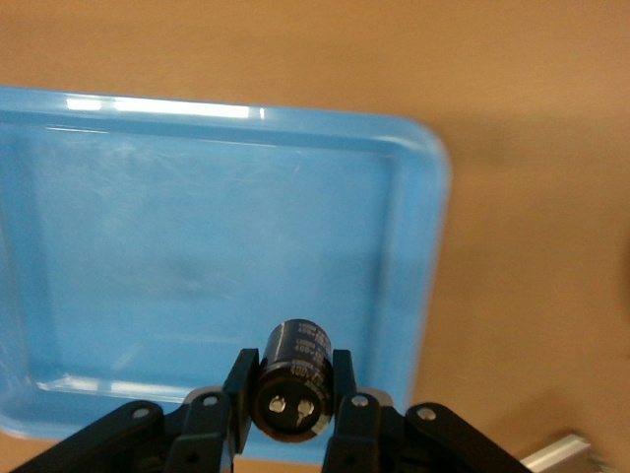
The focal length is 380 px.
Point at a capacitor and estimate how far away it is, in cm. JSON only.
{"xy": [293, 379], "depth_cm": 13.2}
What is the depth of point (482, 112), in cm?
25.2
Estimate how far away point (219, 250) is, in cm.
28.4
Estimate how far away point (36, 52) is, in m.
0.249
